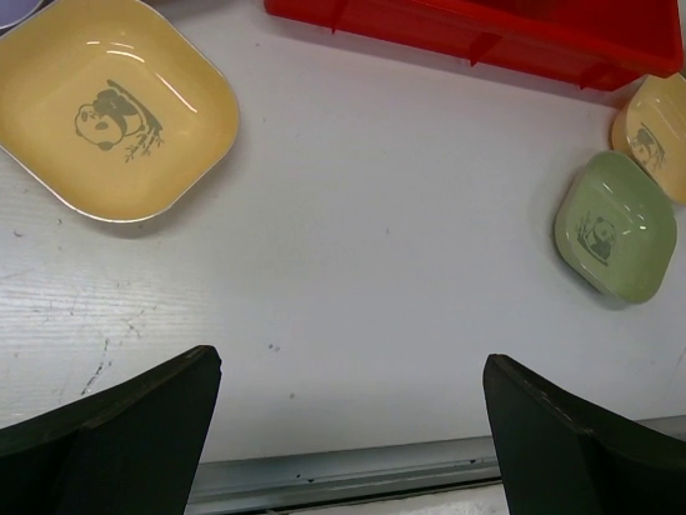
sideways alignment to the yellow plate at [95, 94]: Left 19 centimetres
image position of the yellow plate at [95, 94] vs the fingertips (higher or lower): Higher
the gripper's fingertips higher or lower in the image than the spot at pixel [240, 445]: Higher
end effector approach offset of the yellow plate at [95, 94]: 25 centimetres
